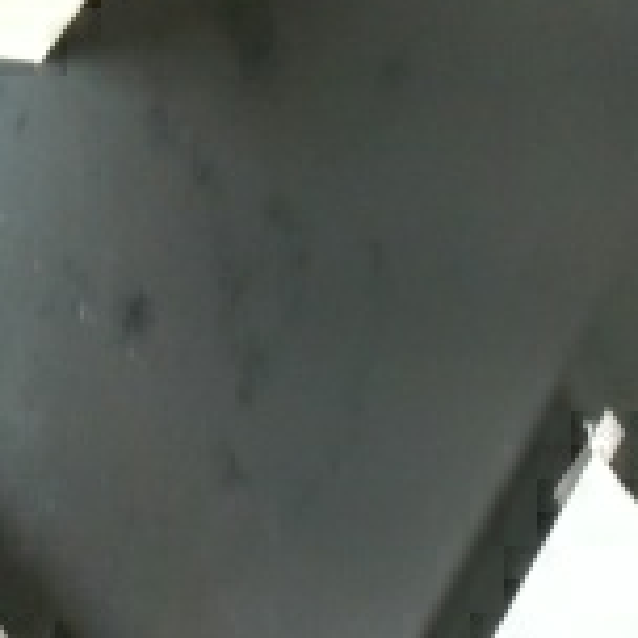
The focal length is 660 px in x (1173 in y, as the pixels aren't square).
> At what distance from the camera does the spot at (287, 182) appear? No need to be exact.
~21 cm.
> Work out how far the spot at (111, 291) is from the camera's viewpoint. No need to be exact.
~21 cm.
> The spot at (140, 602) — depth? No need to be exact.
~22 cm.
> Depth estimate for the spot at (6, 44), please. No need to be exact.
~18 cm.
